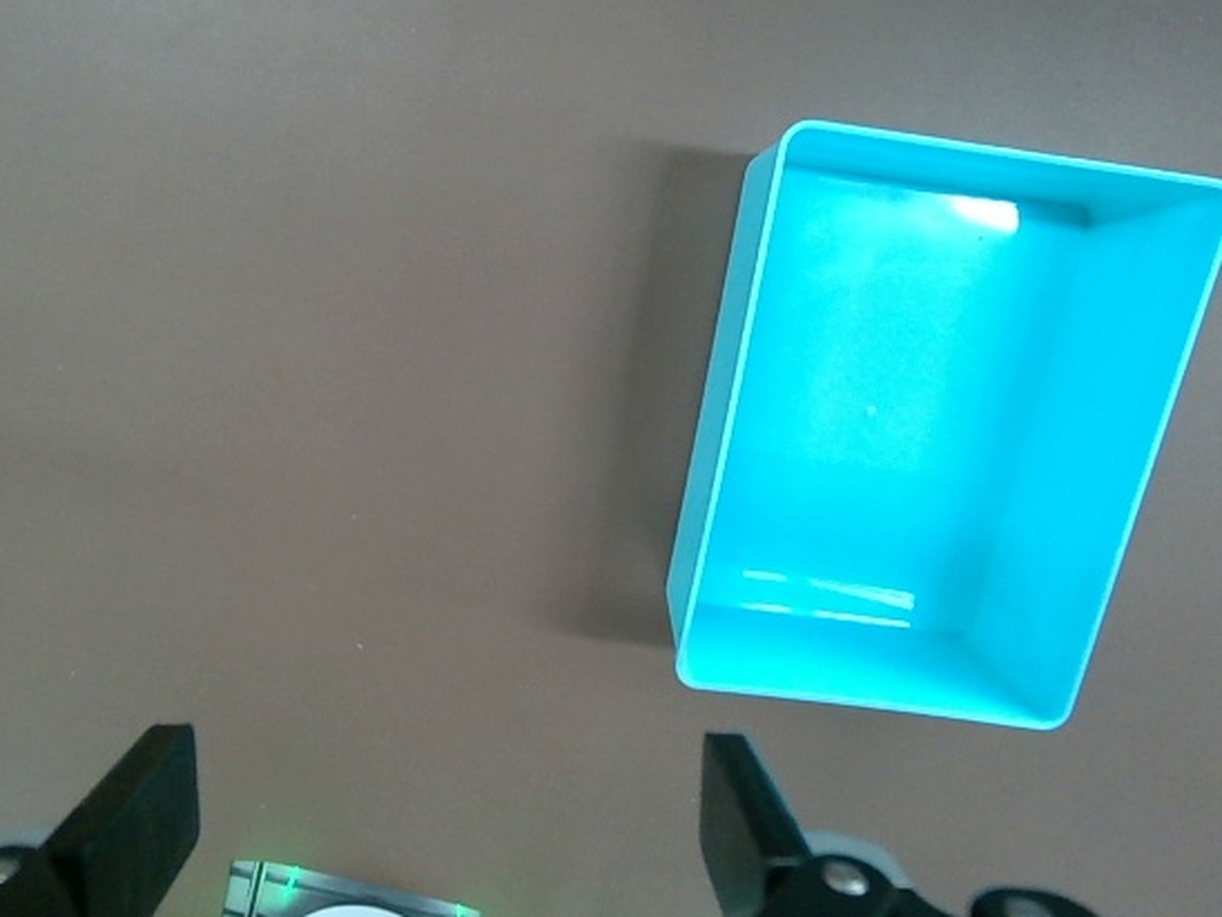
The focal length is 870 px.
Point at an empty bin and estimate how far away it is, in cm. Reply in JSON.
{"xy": [714, 433], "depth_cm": 48.5}
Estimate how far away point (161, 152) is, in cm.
53.2
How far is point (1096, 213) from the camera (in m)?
0.516
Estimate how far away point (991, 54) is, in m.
0.515
